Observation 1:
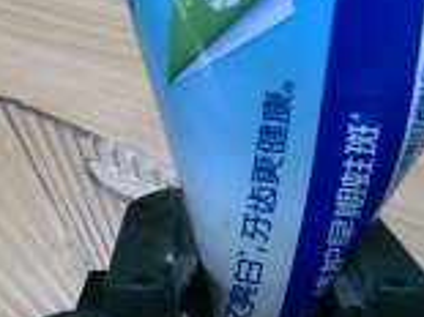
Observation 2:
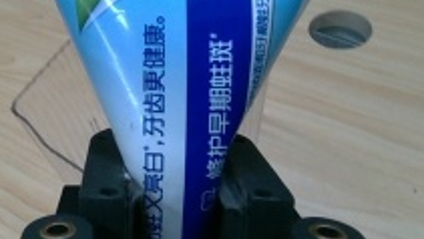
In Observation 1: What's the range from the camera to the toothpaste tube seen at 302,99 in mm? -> 66 mm
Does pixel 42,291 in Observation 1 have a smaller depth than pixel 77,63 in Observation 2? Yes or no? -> yes
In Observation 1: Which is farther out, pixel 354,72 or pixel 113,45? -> pixel 113,45
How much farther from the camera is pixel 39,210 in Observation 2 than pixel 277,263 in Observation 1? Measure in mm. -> 226 mm
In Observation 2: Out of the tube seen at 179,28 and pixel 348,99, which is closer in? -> the tube seen at 179,28
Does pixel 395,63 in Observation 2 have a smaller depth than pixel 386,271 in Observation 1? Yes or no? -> no
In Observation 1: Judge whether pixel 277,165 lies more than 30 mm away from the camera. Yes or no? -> yes
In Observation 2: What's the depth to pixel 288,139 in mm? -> 329 mm
